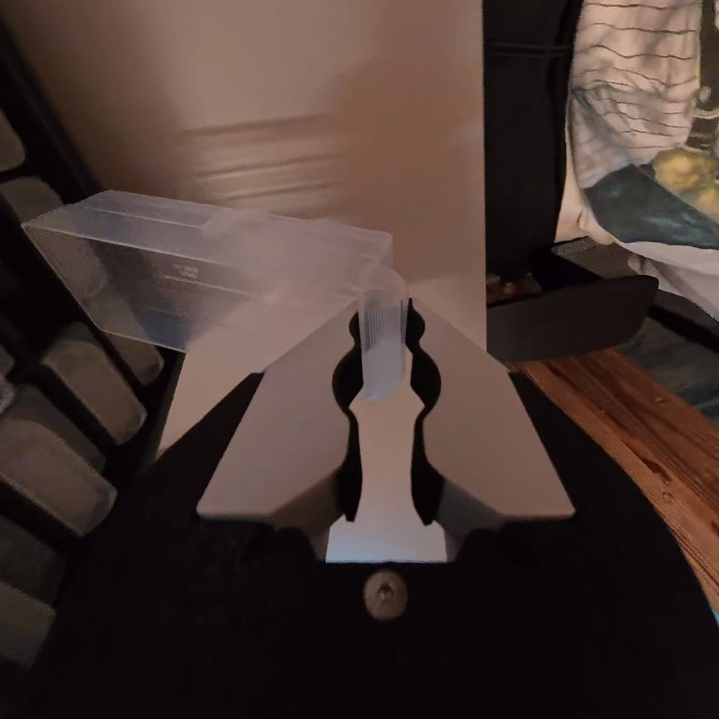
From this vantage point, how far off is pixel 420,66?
The camera is 0.207 m from pixel 420,66.
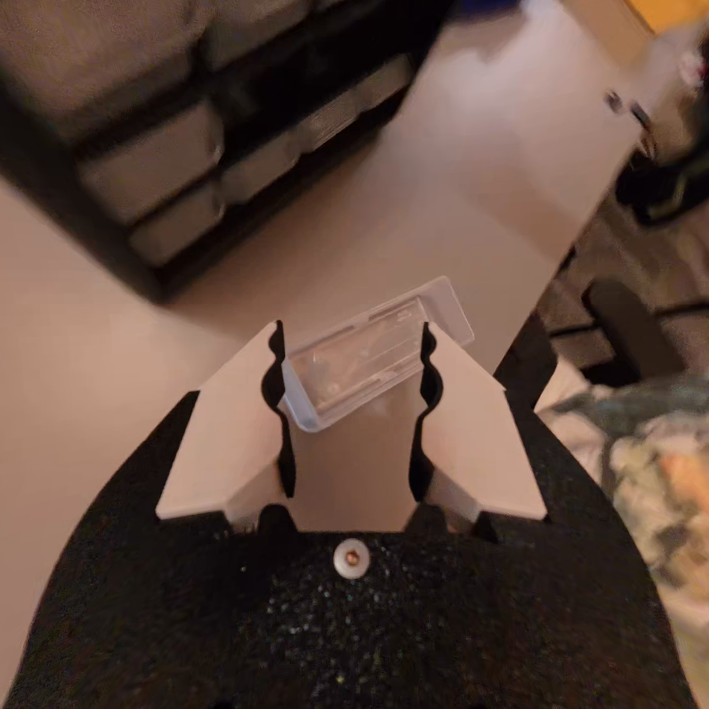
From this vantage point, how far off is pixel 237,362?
The camera is 0.104 m from pixel 237,362.
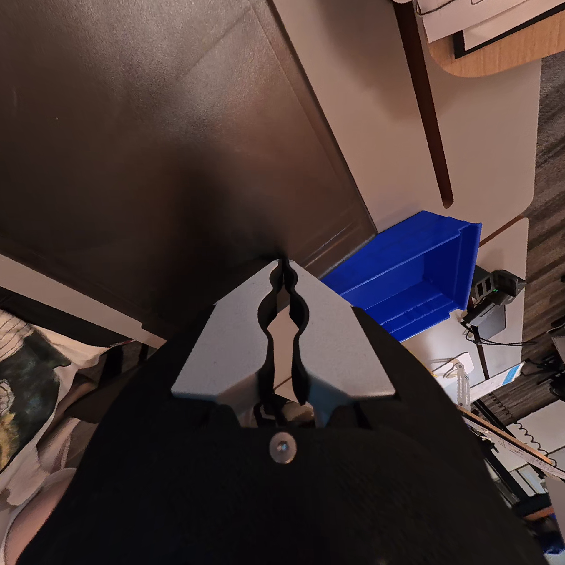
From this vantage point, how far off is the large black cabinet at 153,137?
The camera is 0.101 m from the large black cabinet at 153,137.
